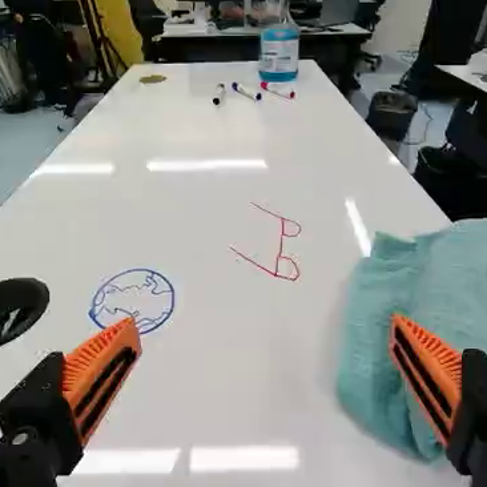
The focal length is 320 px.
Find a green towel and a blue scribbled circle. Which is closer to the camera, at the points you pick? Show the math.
Green towel: at (454, 281), depth ≈ 25.0 cm
Blue scribbled circle: at (140, 294), depth ≈ 31.8 cm
Depths: 25.0 < 31.8
Answer: green towel
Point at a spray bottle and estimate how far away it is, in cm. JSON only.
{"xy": [280, 36], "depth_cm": 81.1}
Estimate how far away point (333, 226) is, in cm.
40.2
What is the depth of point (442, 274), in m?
0.262
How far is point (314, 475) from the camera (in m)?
0.204
